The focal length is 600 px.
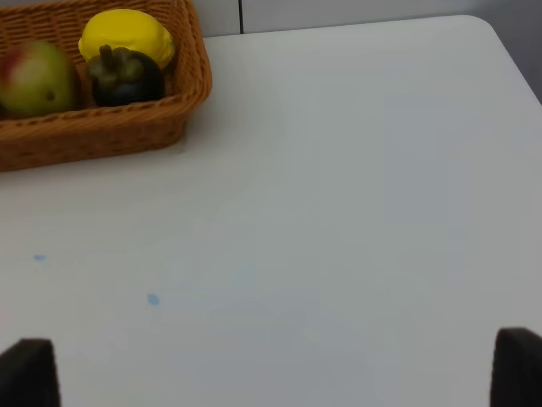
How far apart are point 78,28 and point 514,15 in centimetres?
47.8

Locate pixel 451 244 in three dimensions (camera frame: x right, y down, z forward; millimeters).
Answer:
(137, 31, 465)

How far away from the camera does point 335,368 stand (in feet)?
1.30

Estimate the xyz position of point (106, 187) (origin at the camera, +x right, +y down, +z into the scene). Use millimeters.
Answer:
(-140, -14, 511)

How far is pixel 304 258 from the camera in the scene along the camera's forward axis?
45.8 cm

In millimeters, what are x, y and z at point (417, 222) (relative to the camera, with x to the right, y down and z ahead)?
(115, 15, 479)

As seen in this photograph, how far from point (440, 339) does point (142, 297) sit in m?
0.21

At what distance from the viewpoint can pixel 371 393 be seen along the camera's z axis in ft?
1.27

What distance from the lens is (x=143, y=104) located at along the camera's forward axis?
496mm

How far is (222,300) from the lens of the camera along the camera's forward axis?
1.423 feet

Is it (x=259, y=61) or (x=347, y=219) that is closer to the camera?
(x=347, y=219)

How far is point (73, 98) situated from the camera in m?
0.54

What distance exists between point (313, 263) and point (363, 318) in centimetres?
5.7

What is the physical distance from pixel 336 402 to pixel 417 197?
0.19m

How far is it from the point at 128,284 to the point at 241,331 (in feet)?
0.31

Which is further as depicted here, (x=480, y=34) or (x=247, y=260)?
(x=480, y=34)

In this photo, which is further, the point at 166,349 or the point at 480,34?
the point at 480,34

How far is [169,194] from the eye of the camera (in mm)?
504

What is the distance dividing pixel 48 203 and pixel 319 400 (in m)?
0.28

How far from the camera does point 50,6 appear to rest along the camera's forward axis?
609mm

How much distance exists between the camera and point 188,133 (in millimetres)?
555
